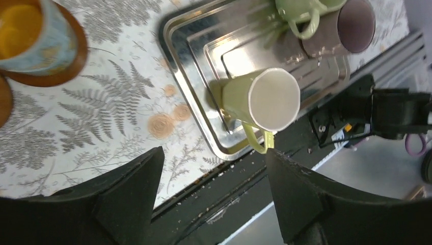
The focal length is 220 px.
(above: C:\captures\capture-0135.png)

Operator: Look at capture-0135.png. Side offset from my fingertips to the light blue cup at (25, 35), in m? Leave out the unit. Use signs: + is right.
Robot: -0.225
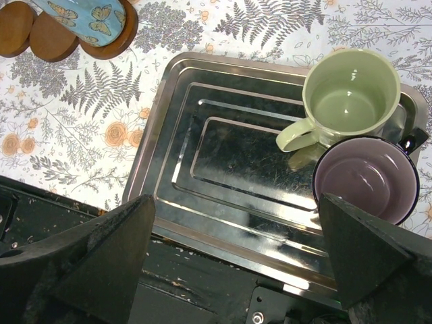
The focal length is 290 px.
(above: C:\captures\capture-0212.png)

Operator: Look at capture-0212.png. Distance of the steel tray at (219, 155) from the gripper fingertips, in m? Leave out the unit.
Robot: 0.249
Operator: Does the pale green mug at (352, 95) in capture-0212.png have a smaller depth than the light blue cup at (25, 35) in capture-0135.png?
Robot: No.
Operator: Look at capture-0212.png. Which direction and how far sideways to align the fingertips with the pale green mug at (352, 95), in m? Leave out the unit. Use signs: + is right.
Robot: 0.138
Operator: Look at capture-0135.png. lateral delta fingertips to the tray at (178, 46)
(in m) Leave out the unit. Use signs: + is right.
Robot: -0.058
